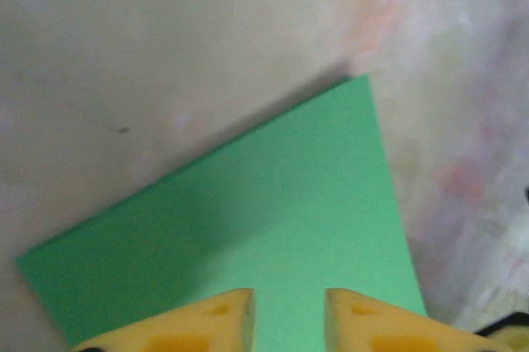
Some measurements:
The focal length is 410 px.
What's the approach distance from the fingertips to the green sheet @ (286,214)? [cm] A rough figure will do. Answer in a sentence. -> The remaining forward travel before the fingers are even with the green sheet @ (286,214) is 3 centimetres.
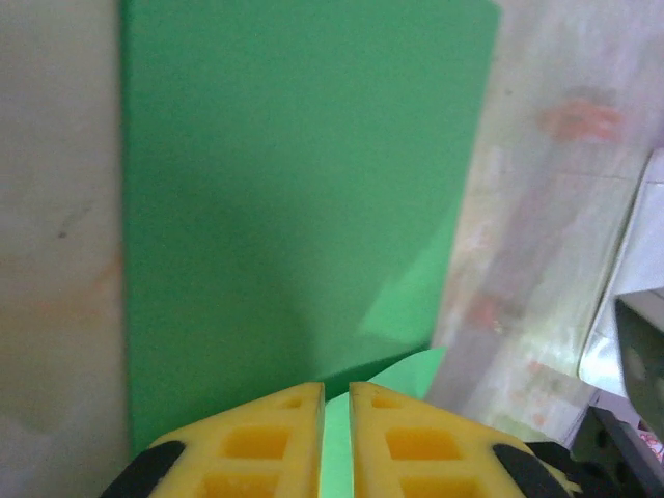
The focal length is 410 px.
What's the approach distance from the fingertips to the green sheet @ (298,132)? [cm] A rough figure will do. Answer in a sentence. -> The remaining forward travel before the fingers are even with the green sheet @ (298,132) is 1 centimetre.
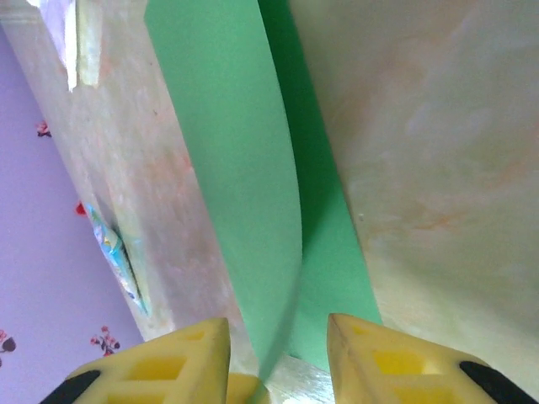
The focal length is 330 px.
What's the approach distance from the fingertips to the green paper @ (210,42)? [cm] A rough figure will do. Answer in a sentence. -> The remaining forward travel before the fingers are even with the green paper @ (210,42) is 8 centimetres.
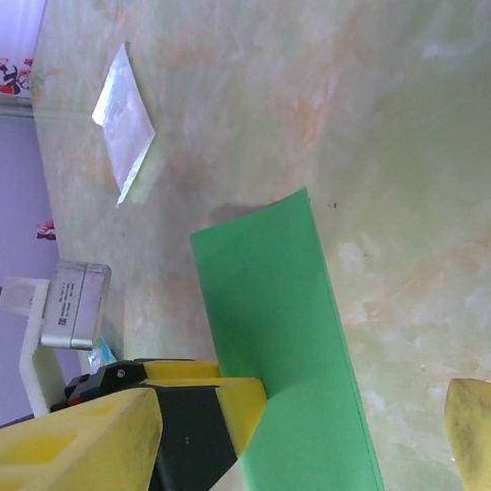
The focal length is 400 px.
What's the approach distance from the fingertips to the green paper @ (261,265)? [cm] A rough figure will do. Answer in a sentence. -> The remaining forward travel before the fingers are even with the green paper @ (261,265) is 14 centimetres.
